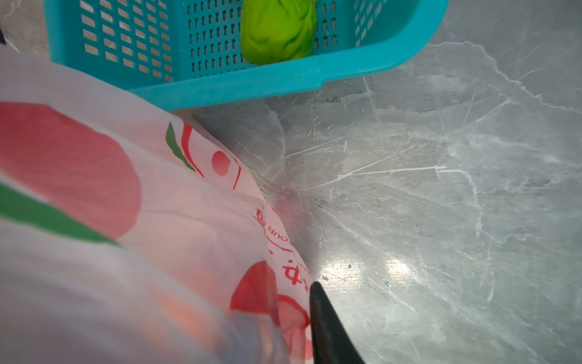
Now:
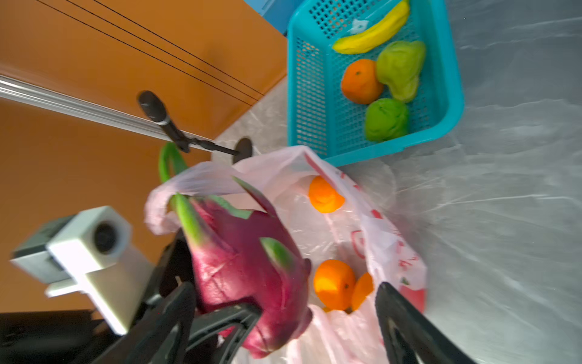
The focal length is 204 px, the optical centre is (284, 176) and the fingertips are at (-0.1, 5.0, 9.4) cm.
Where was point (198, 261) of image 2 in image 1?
out of view
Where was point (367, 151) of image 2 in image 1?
[245, 81]
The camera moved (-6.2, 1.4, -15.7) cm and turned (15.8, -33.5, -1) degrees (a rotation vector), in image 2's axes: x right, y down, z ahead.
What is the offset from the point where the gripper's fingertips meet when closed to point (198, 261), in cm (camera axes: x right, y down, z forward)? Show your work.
Same point in image 1: out of view, so can't triangulate
Depth by eye ≈ 13.8 cm
Right of the camera ≈ -5.8 cm
Down from the camera ≈ 5.3 cm
Offset = (right, down, depth) − fingertips = (-5.8, 5.3, 13.8) − (-0.1, 5.0, 9.4) = (-5.7, 0.3, 4.4) cm
If I closed now, would that point be between the fingertips? no
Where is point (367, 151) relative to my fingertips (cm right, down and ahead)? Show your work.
Same point in image 1: (245, 81)
Lens distortion: small, but non-square pixels can throw off triangulation
Depth by eye ≈ 28.1 cm
Right of the camera ≈ 11.4 cm
Down from the camera ≈ -3.2 cm
Offset = (right, down, depth) − fingertips = (11.4, -3.2, 28.1) − (-0.1, 5.0, 9.4) = (11.5, -8.2, 18.7) cm
If I closed now, would that point be between the fingertips? no
